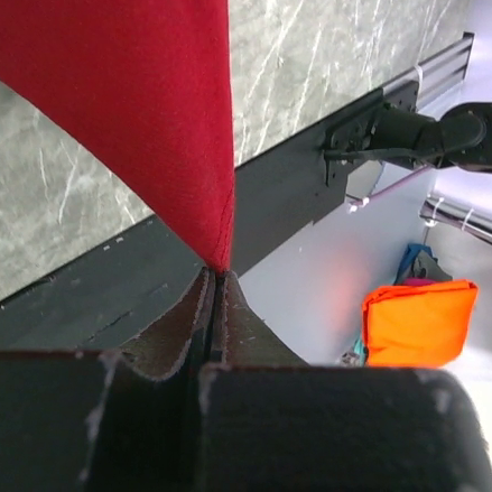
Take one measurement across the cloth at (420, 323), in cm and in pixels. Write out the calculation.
Physical size: about 19.0 cm
Edges: (363, 323), (469, 323)
Apparent size = 469 - 363 = 106 px
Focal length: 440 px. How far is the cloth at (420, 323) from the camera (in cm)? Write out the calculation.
Depth = focal length * physical size / apparent size = 440 * 19.0 / 106 = 78.9 cm
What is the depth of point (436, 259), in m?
0.914
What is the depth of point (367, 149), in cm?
50.5
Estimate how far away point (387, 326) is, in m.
0.792
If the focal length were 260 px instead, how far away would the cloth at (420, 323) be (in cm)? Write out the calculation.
Depth = focal length * physical size / apparent size = 260 * 19.0 / 106 = 46.6 cm
